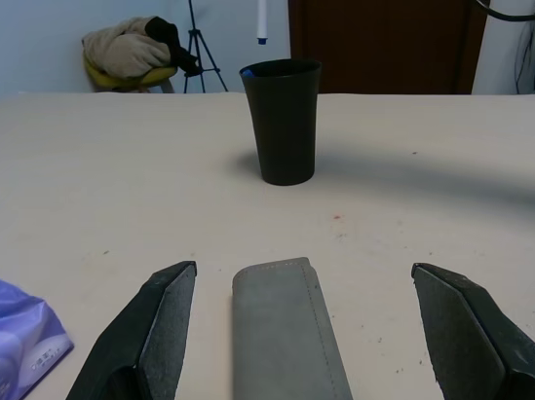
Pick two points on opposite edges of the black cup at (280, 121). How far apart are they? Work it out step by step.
Actual size: about 13.0 cm
Endpoints: (280, 60), (280, 184)
Size in pixels = 184 - 60 = 124 px
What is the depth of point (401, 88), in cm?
195.6
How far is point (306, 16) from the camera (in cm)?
192.1
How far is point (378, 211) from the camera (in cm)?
35.2
